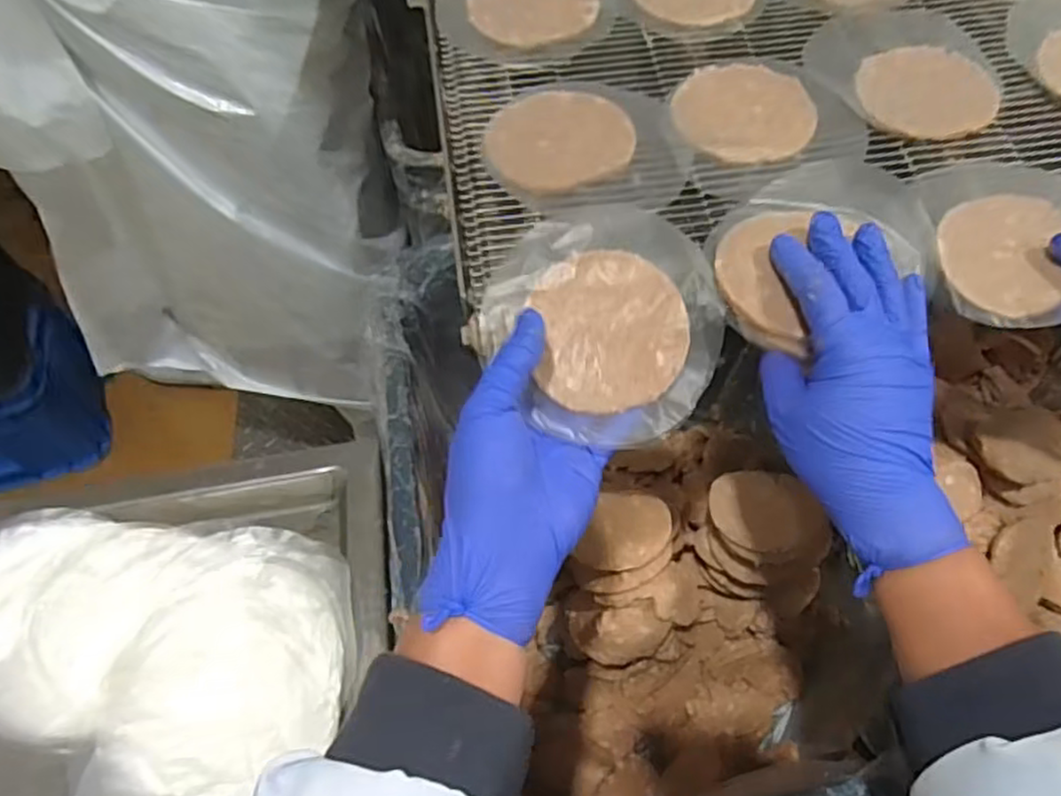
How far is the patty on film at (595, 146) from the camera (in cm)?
42.0
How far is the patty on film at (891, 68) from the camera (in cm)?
45.4
